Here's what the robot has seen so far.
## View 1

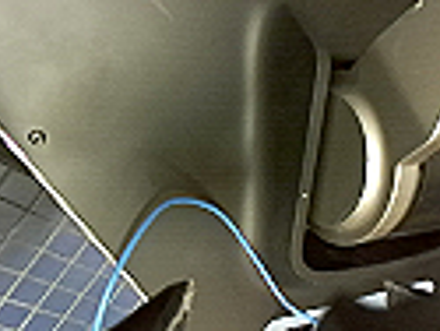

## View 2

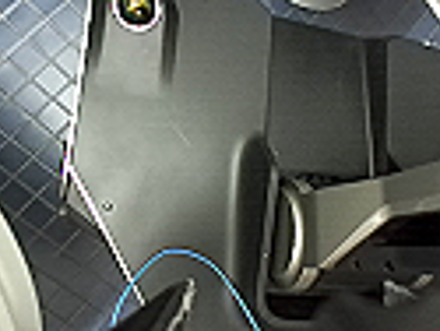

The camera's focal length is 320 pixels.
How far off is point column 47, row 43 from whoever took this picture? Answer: Roughly 38.1 centimeters
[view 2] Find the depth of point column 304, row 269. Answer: Roughly 30.1 centimeters
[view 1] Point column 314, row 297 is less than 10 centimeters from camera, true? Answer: No
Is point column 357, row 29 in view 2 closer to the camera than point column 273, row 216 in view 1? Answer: No
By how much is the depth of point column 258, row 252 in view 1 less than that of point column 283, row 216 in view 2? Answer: 8.1 centimeters
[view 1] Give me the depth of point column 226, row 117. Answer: Roughly 23.1 centimeters
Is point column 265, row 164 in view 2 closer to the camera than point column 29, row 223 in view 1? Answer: Yes
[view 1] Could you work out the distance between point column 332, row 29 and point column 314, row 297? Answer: Roughly 24.6 centimeters
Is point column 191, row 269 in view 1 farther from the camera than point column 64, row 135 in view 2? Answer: No
